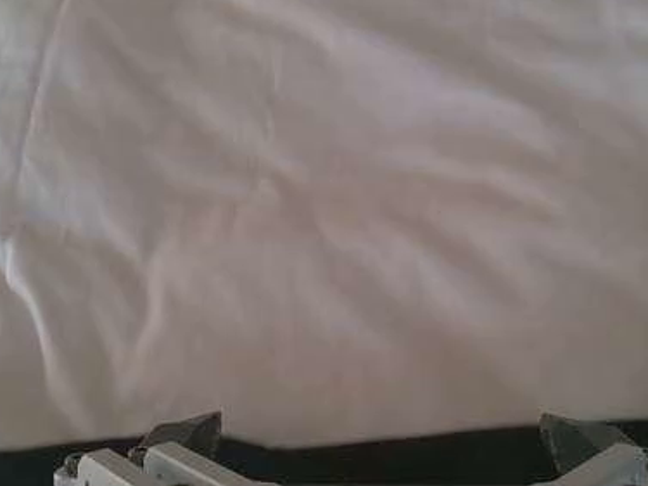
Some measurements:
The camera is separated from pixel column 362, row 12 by 470 mm.
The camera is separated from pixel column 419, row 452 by 287 mm.
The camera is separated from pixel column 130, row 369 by 359 mm.
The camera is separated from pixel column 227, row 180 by 424 mm.
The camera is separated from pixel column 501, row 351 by 310 mm.
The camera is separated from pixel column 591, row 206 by 341 mm.
